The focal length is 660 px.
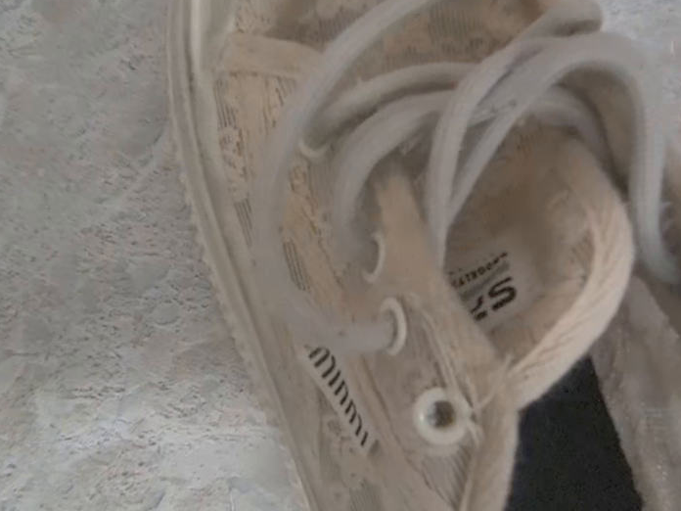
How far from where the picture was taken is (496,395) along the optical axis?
0.320 ft

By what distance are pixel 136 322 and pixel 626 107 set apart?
5.04 inches

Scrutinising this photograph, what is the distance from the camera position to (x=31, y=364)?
17.0 cm

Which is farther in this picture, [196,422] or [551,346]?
[196,422]

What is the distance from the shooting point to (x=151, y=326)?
176mm

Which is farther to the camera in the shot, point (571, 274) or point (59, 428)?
point (59, 428)

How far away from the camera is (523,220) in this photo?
11.6cm

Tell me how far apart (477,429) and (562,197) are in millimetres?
40

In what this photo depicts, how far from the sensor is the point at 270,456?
178 millimetres

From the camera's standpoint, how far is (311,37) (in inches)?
5.81

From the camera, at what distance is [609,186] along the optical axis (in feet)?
0.363

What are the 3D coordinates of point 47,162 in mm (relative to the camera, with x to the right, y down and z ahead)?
(-79, -23, 176)

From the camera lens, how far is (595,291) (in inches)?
4.11

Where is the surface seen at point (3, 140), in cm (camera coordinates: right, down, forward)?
(-9.0, -2.8, 17.4)

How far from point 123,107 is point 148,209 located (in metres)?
0.027

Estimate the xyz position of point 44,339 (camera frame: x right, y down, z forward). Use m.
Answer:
(-0.079, 0.021, 0.172)

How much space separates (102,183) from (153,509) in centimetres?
8.4

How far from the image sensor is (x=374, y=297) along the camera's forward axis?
0.108 meters

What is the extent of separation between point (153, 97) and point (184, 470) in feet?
0.313

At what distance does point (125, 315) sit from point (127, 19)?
0.247 feet
